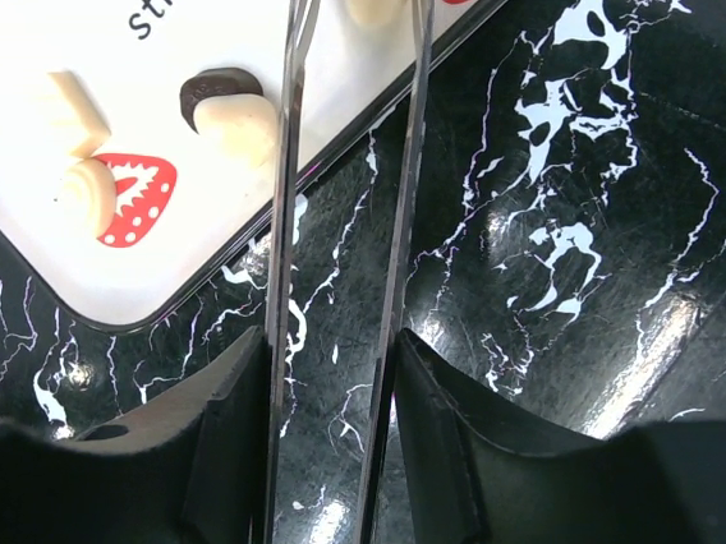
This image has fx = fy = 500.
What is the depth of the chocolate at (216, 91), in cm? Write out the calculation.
Actual size ~ 3.3 cm
Edge pixels: (181, 111), (249, 74)
Size in the image = sqrt((249 - 181)**2 + (111 - 74)**2) = 77 px
Distance from the camera = focal length * actual size / size in the image = 500 * 3.3 / 77 = 21.4 cm
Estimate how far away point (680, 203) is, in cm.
19.5
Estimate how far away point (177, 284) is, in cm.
24.3
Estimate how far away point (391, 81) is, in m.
0.201
